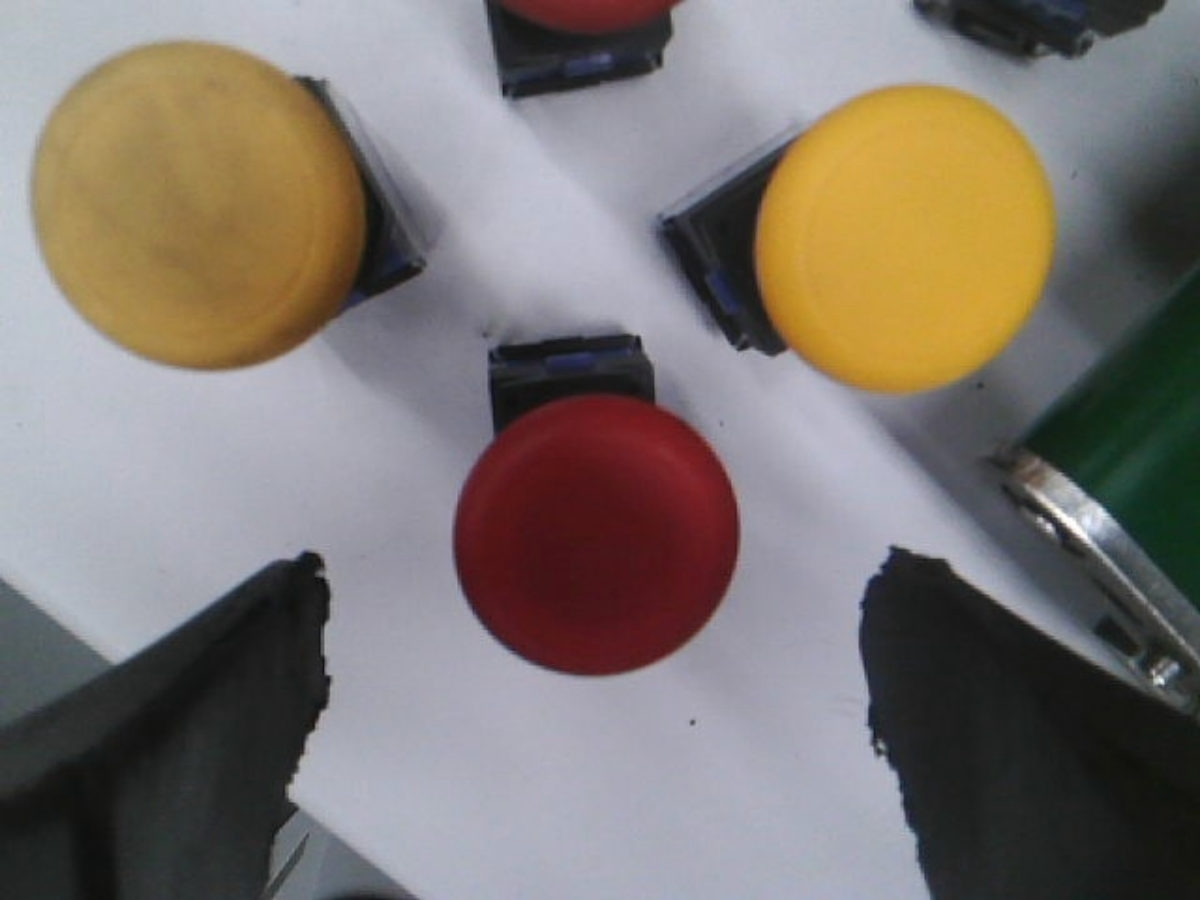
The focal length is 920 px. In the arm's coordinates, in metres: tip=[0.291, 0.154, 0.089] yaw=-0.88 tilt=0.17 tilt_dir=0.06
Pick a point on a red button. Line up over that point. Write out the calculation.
Red button: pixel (597, 510)
Going straight down, the gripper lands at: (591, 645)
Error right in the picture ≈ 0.000 m
Error up in the picture ≈ 0.018 m
Picture right, in the arm's axes = (cos(yaw), sin(yaw)) = (cos(-0.88), sin(-0.88)) = (0.637, -0.771)
Picture up, in the arm's axes = (-sin(yaw), cos(yaw)) = (0.771, 0.637)
Move = error right · picture right + error up · picture up = 0.000 · (0.637, -0.771) + 0.018 · (0.771, 0.637) = (0.014, 0.011) m
New position = tip + move = (0.291, 0.154) + (0.014, 0.011) = (0.305, 0.165) m
Length of the move = √(0.014² + 0.011²) = 0.018 m
Lined up before the move (within 0.02 m)? 0.018 < 0.02, so yes
